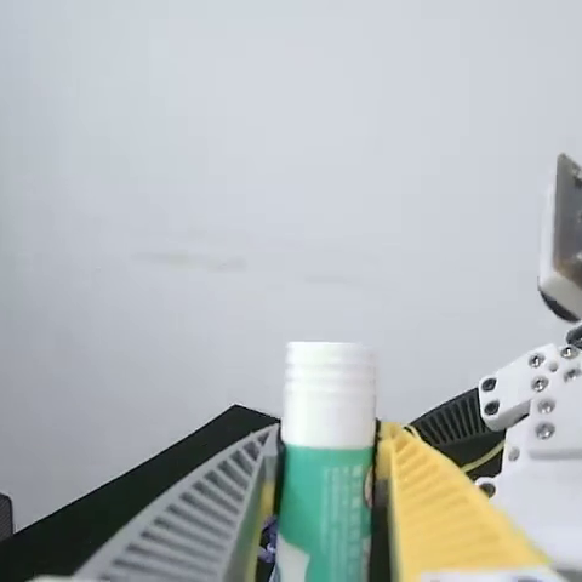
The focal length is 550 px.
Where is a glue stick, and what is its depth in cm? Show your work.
Location: (327, 421)
Edges: (283, 461), (371, 464)
Size in the image = √((371 - 283)² + (464 - 461)²) = 88 px
Physical size ≈ 1.8 cm
Distance from the camera = focal length × physical size / size in the image = 550 × 1.8 / 88 = 11.2 cm
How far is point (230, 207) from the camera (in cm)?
90.9
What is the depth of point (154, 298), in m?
1.035
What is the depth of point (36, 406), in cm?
127.2
